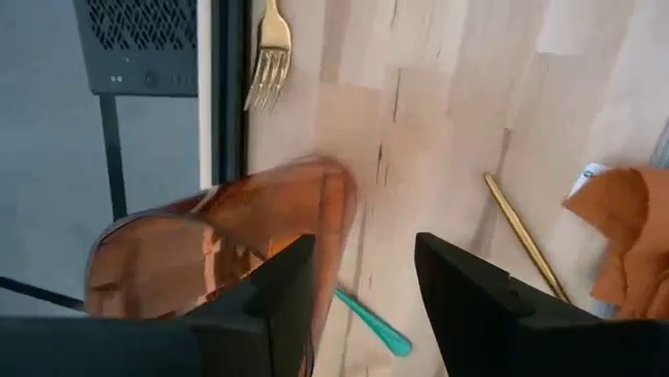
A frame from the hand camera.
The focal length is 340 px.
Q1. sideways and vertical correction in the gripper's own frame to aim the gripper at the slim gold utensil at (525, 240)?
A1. 4.6 inches to the right, 2.1 inches down.

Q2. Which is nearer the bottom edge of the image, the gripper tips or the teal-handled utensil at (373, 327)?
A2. The teal-handled utensil at (373, 327).

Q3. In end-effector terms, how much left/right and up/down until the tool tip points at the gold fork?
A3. 2.3 inches to the left, 2.5 inches up.

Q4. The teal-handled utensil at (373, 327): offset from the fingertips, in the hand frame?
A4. 0.8 inches to the right, 5.8 inches down, 5.1 inches forward.

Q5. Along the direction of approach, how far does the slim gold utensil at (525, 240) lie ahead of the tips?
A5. 4.2 inches.

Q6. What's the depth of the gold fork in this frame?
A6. 9.2 inches.

